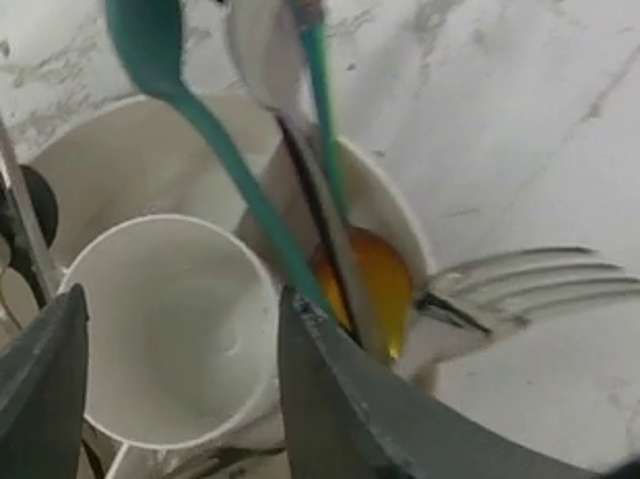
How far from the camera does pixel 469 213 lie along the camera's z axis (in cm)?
33.1

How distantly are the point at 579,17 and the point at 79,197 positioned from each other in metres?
0.213

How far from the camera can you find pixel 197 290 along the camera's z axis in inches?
8.82

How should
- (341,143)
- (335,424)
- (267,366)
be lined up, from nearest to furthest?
(335,424) → (267,366) → (341,143)

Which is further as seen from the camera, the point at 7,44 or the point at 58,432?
the point at 7,44

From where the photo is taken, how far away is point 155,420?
21.5 cm

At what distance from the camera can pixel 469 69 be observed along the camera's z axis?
339mm

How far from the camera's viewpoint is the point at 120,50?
0.204m

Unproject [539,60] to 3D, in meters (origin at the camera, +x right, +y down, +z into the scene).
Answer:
(0.087, -0.072, 0.338)

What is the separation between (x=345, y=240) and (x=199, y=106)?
6.4cm

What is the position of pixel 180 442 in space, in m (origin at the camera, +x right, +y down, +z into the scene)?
(-0.036, 0.052, 0.207)

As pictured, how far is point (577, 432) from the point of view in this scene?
31.7 centimetres

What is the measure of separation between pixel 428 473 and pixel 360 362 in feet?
0.125

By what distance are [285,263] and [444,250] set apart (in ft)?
0.341

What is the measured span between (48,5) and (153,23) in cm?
17.7

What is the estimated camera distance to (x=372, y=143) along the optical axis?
0.337 m

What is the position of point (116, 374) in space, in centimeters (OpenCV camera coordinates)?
(-5.5, 3.7, 21.5)

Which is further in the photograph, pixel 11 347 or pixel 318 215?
pixel 318 215

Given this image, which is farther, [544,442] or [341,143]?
[544,442]

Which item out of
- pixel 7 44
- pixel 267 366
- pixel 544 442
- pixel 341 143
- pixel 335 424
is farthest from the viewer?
pixel 7 44

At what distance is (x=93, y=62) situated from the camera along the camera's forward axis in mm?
350

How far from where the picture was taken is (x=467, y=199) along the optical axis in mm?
331

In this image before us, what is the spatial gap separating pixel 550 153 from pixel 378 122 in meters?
0.067
